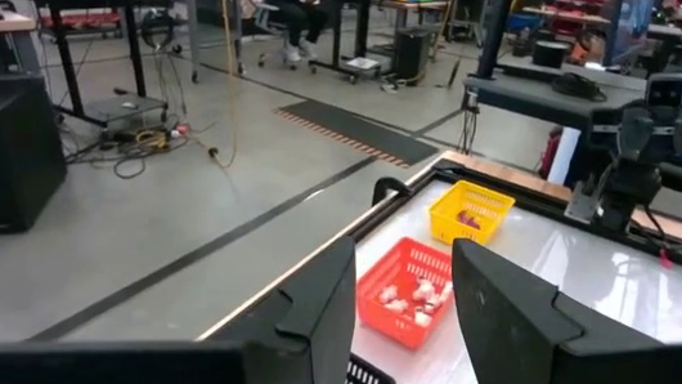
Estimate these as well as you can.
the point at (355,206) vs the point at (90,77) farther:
The point at (90,77).
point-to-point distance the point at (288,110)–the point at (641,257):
3.28 meters.
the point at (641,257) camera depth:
0.71 meters.
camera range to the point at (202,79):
4.31 meters.
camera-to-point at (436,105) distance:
4.15 meters.
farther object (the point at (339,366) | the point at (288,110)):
The point at (288,110).
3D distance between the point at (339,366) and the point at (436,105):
4.29 meters.
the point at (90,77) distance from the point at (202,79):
0.98 meters.
